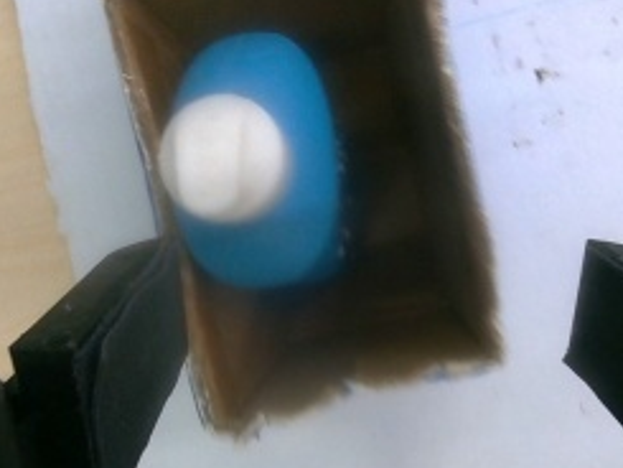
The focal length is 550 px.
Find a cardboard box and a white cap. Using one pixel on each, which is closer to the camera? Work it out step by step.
Cardboard box: at (403, 156), depth ≈ 32.4 cm
White cap: at (225, 156), depth ≈ 13.3 cm
Comparison: 13.3 < 32.4
Answer: white cap
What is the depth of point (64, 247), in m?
0.358
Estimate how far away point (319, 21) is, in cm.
25.5
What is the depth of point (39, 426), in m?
0.068
